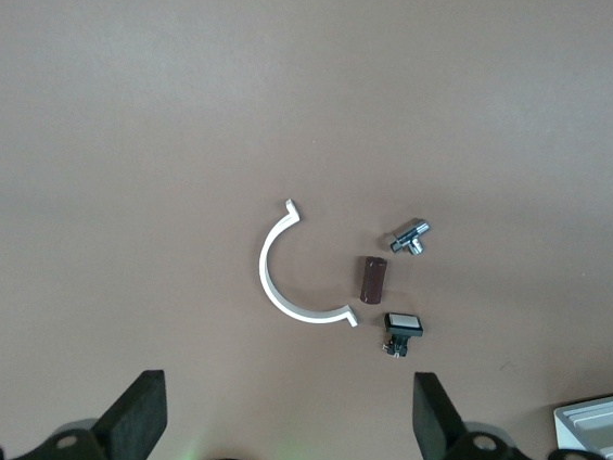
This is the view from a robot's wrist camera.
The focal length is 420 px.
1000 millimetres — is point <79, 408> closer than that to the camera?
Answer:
yes
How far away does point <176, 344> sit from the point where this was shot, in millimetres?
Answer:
629 millimetres from the camera.
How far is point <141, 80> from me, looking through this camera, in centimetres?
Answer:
Its depth is about 53.7 centimetres.
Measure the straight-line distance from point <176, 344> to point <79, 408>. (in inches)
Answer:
About 7.8 inches, straight-line.
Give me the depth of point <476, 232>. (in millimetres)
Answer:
The camera is 577 millimetres from point <476, 232>.
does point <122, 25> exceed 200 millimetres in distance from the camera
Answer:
yes
